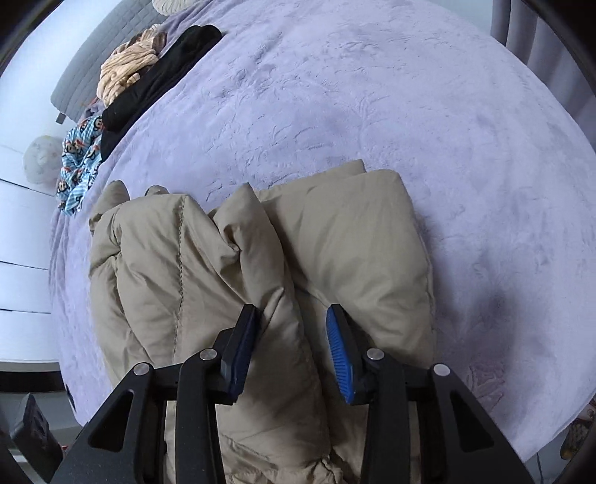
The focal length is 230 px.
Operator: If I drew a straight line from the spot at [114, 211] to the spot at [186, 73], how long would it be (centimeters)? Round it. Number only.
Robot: 48
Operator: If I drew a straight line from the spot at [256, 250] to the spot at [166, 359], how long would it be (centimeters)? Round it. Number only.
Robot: 9
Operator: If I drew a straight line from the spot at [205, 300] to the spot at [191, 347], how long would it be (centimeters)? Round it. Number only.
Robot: 3
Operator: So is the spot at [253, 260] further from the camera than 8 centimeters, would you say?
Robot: Yes
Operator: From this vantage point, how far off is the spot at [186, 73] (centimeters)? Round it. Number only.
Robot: 39
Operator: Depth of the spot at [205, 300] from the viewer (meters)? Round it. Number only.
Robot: 0.11
